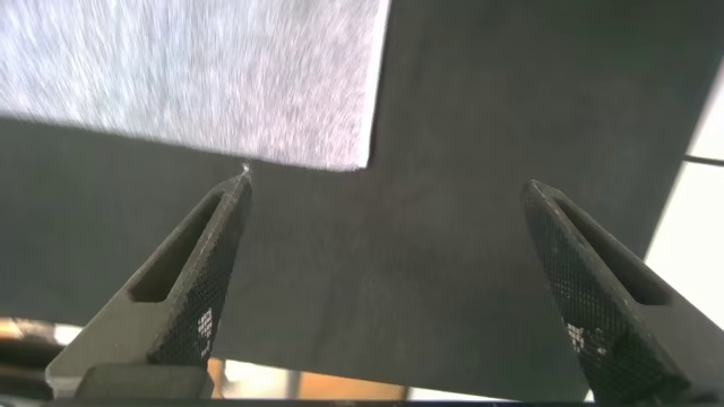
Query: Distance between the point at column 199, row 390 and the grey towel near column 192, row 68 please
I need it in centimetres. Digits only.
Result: 24.7
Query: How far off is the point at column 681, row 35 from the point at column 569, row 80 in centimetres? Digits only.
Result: 8.1
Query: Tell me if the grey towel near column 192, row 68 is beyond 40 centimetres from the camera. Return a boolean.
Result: False
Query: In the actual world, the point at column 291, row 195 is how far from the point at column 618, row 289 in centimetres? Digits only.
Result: 22.8
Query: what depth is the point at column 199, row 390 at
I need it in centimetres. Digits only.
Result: 6.1
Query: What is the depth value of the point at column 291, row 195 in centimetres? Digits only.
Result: 28.0
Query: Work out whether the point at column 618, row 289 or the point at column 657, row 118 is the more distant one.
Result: point at column 657, row 118
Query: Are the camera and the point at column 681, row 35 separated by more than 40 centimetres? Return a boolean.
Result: False
